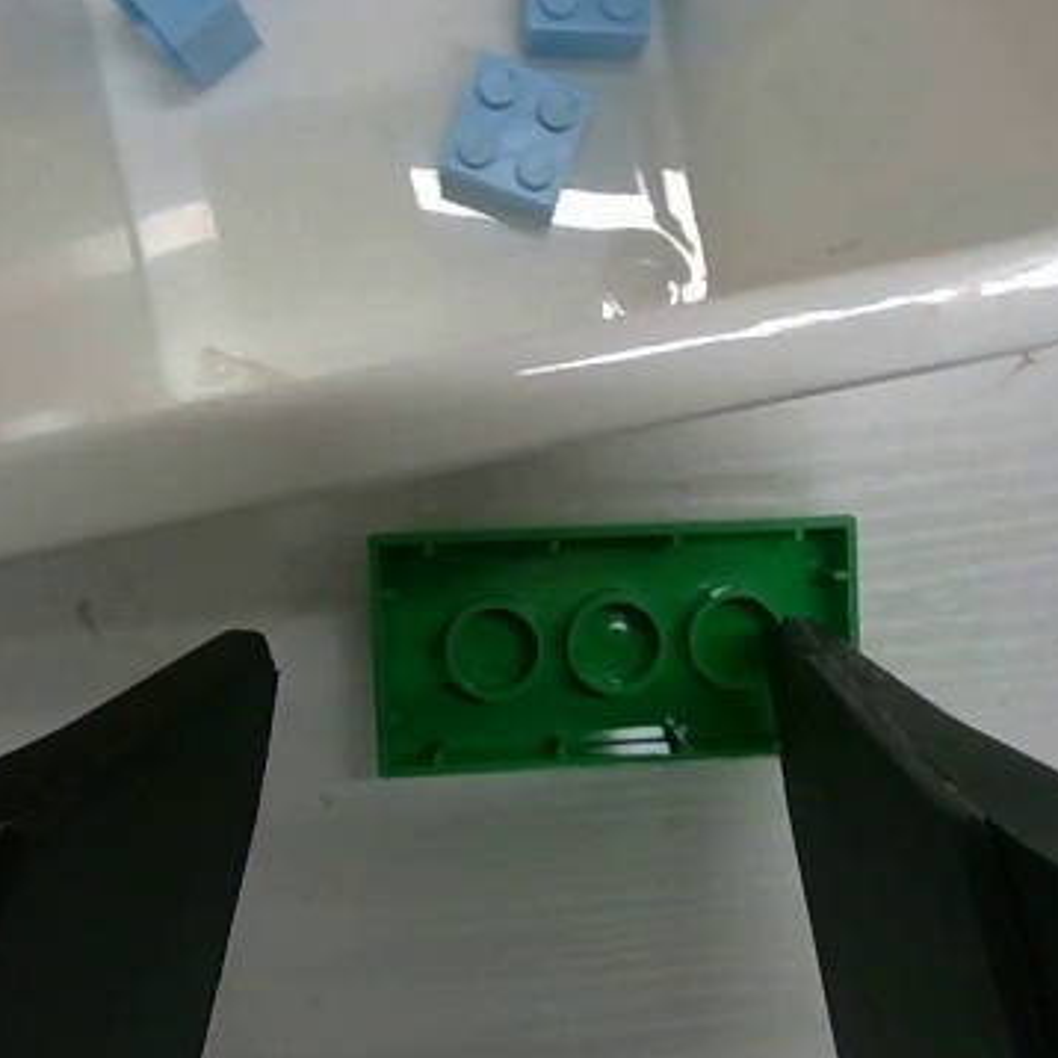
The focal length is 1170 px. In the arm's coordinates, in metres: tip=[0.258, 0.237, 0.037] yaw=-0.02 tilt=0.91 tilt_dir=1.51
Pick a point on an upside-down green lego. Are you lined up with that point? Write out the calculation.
Upside-down green lego: pixel (613, 642)
Where the gripper would land if it went straight down: (520, 651)
Gap right in the picture: about 0.012 m
Gap up in the picture: about 0.000 m
Picture right, in the arm's axes = (cos(yaw), sin(yaw)) = (cos(-0.02), sin(-0.02)) = (1.000, -0.020)
Picture up, in the arm's axes = (-sin(yaw), cos(yaw)) = (0.020, 1.000)
Move = gap right * picture right + gap up * picture up = 0.012 * (1.000, -0.020) + 0.000 * (0.020, 1.000) = (0.012, 0.000) m
Goal = tip + move = (0.258, 0.237) + (0.012, 0.000) = (0.270, 0.237) m
Distance to move = sqrt(0.012^2 + 0.000^2) = 0.012 m
Lined up (within 0.02 m)? 0.012 < 0.02, so yes
